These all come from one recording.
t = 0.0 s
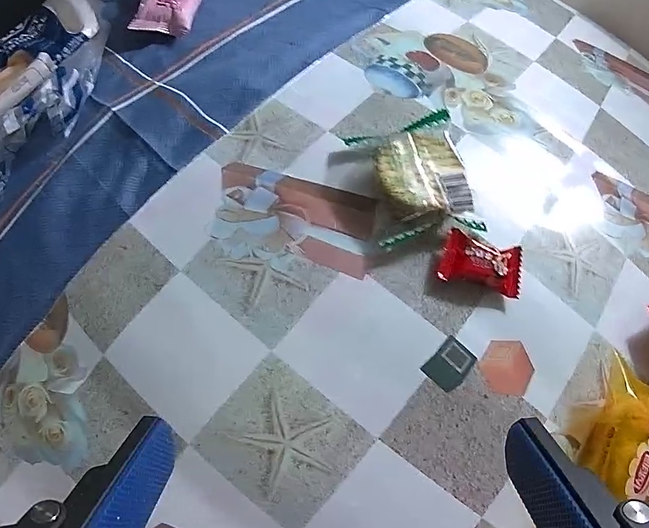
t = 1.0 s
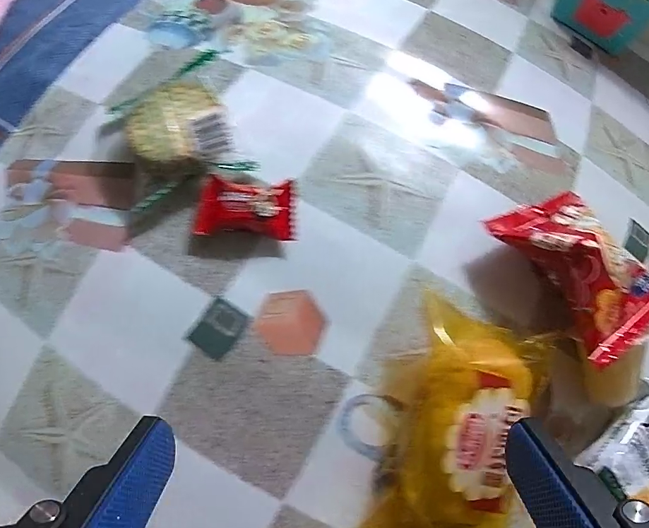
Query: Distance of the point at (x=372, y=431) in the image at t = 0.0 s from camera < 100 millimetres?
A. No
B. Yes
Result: A
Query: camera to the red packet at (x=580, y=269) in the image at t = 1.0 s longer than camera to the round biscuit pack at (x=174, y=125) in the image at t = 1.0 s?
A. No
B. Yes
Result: A
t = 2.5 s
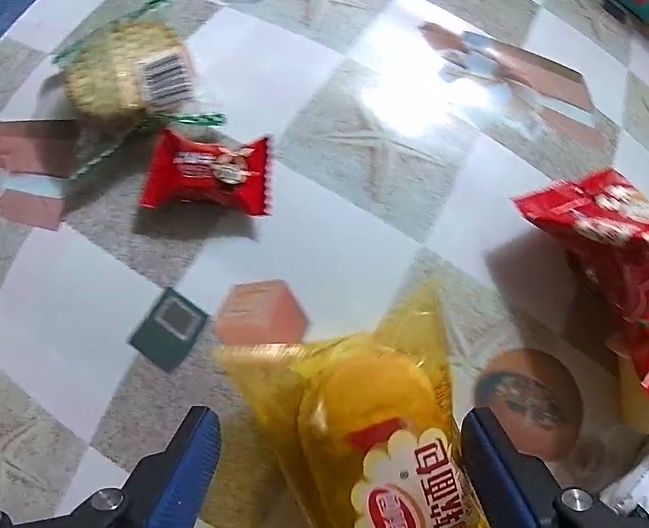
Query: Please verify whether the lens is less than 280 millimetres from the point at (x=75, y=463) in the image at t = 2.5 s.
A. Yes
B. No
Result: A
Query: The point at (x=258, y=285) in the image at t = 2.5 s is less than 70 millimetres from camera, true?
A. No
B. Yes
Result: A
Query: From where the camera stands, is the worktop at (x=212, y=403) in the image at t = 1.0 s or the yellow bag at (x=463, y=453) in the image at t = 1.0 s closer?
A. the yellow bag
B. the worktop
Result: A
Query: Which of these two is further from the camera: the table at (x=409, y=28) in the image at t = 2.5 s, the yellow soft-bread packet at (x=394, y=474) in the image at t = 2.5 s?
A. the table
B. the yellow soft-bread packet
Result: A
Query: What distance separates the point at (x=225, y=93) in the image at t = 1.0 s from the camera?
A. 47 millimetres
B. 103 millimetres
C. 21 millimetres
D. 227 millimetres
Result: D
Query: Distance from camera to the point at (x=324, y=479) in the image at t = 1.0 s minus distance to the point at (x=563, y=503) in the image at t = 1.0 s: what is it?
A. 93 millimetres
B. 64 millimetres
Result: A
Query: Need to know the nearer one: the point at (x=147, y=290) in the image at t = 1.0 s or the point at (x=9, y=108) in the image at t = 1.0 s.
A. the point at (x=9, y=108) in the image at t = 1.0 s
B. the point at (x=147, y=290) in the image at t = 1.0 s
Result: B
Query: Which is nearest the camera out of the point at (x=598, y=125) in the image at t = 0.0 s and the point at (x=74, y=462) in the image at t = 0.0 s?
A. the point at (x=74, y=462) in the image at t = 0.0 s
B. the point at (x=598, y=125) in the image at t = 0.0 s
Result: A
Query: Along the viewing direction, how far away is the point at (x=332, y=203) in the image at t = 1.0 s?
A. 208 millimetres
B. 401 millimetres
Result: A
